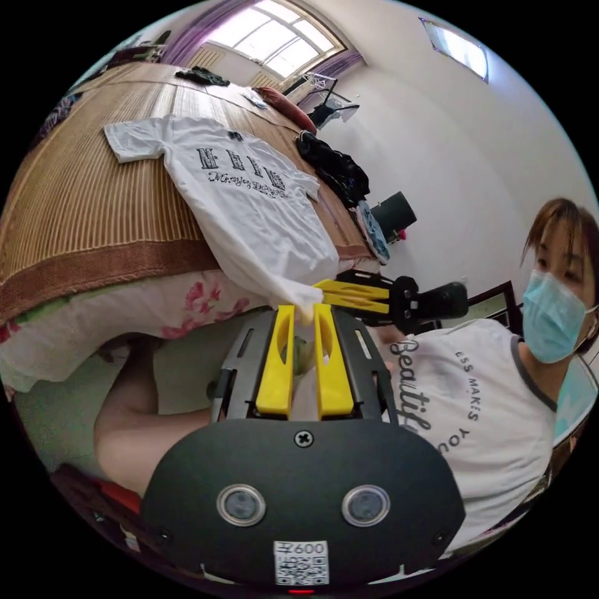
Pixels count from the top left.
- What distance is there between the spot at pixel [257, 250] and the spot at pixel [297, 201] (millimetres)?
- Around 378 millimetres.
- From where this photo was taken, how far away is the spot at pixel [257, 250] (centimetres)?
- Around 39.7 centimetres.
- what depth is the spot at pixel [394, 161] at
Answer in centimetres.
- Around 240.3 centimetres.
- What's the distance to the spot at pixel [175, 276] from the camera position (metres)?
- Around 0.251 metres.
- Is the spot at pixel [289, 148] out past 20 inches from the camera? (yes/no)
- Yes.
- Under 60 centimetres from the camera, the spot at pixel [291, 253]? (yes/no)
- Yes.
